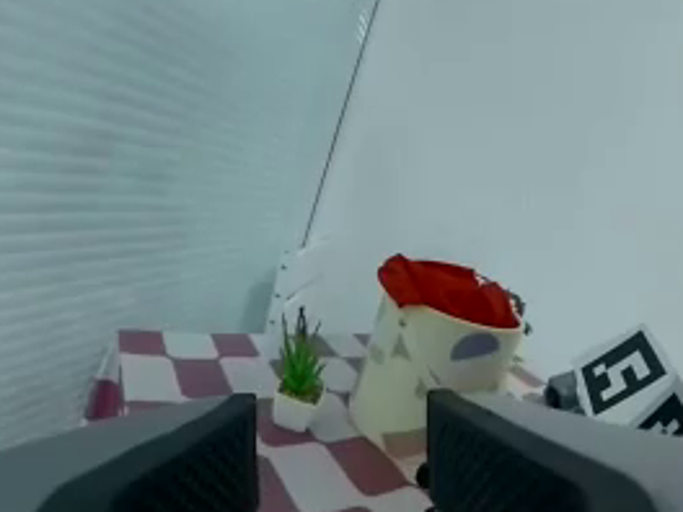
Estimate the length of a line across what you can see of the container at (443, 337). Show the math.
True span ~ 16.1 cm
Edges: (369, 354), (506, 382)
Span in pixels = sqrt((506 - 369)**2 + (382 - 354)**2) = 140 px
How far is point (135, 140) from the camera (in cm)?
46.6
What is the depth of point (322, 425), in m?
0.429
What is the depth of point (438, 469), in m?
0.092
